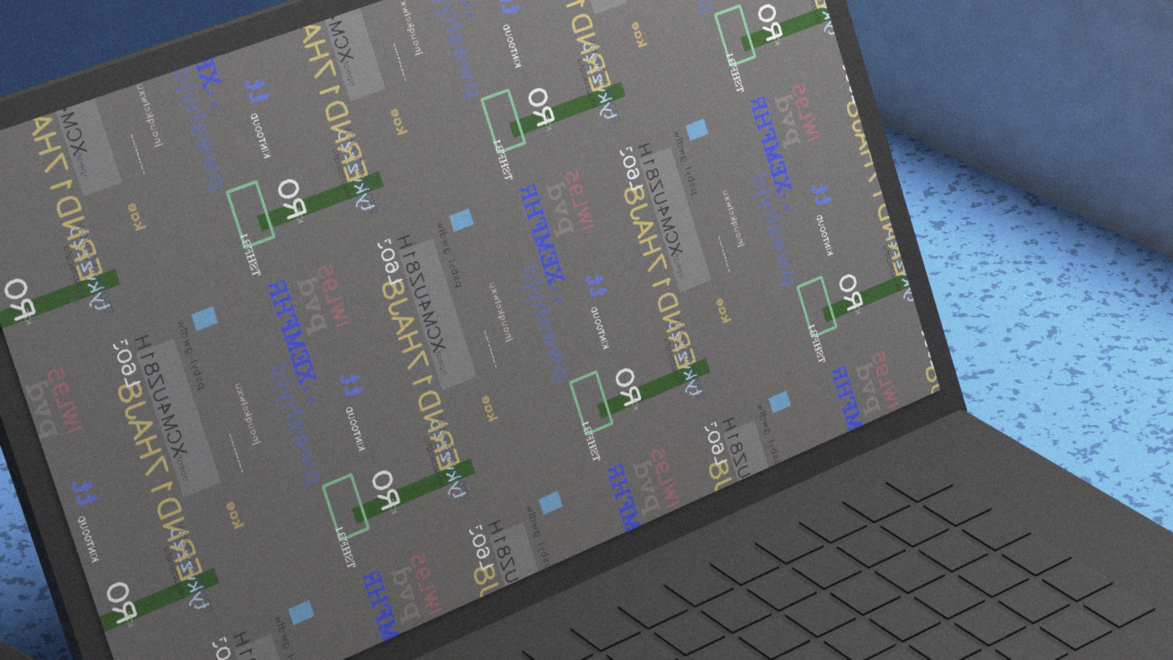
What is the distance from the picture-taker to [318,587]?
1104 millimetres

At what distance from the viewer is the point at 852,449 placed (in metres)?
1.215

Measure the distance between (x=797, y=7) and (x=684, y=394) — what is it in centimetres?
13.9

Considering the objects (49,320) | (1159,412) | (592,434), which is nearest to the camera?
(49,320)

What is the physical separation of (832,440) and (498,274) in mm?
142

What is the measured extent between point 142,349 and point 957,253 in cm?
39.9

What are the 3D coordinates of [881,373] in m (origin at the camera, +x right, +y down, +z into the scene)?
(0.101, 0.015, 1.222)

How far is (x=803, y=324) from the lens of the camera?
3.953ft

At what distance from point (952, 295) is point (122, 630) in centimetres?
39.6

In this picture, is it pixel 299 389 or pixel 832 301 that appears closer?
pixel 299 389

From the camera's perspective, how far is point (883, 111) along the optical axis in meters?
1.453

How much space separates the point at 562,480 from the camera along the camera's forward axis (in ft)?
3.781

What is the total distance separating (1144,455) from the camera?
4.043 feet

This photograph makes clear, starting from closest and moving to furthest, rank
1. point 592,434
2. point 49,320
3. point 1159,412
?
1. point 49,320
2. point 592,434
3. point 1159,412

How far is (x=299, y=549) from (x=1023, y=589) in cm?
23.3

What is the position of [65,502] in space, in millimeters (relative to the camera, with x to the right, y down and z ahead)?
(-155, 51, 1060)

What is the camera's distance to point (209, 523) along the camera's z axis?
1085 millimetres

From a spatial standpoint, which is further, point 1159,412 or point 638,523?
point 1159,412

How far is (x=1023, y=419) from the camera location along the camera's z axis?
125.6 cm

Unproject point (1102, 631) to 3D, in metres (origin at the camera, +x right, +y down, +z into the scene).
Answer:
(0.162, 0.095, 1.120)

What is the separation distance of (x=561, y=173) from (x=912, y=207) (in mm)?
274

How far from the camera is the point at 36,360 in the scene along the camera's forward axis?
105.7 cm

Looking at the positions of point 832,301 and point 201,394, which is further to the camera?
point 832,301
